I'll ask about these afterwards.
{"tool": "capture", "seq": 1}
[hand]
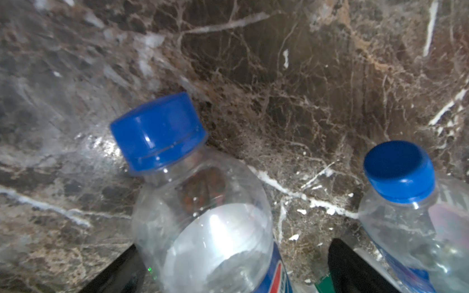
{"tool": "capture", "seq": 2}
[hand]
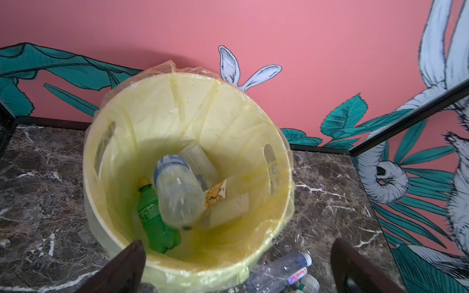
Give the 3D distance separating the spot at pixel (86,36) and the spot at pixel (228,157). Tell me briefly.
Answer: About 34.3 centimetres, straight-line.
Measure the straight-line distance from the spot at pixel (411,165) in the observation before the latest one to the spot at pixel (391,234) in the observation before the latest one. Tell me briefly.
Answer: Best guess: 5.1 centimetres.
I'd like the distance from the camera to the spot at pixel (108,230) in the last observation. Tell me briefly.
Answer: It's 17.7 centimetres away.
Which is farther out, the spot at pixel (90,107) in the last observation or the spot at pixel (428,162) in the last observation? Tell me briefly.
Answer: Looks like the spot at pixel (428,162) in the last observation.
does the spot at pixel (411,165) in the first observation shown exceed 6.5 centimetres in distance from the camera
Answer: yep
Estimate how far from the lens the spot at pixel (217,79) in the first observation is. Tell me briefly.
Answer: 10.3 centimetres, roughly.
